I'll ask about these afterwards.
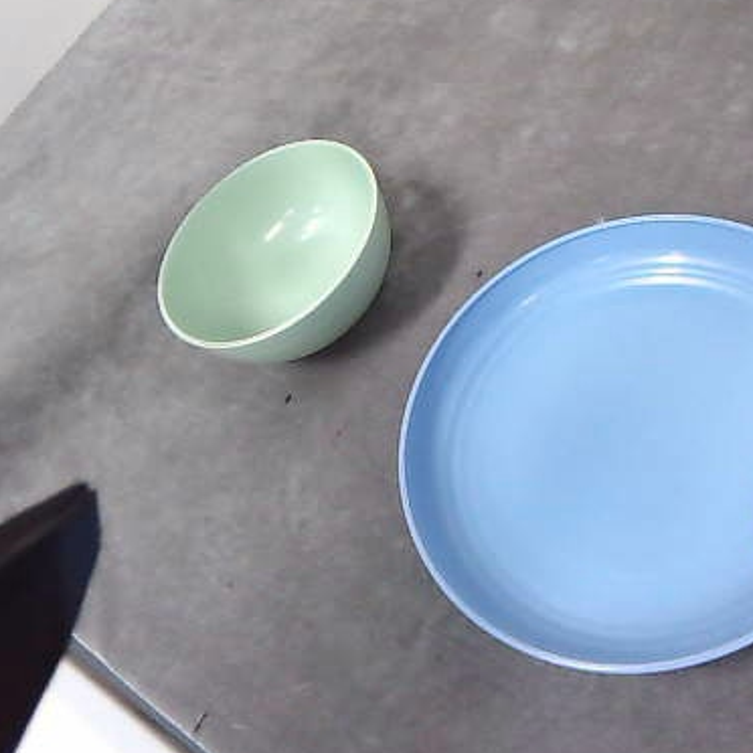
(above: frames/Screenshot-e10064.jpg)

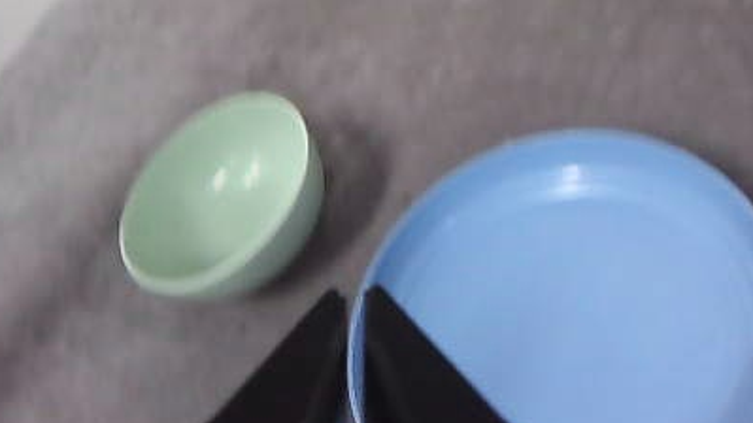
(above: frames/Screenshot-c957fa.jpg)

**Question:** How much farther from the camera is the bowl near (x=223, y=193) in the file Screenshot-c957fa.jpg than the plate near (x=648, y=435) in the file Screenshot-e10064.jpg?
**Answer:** 18.4 cm

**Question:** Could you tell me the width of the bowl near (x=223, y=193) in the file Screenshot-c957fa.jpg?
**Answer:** About 13.3 cm

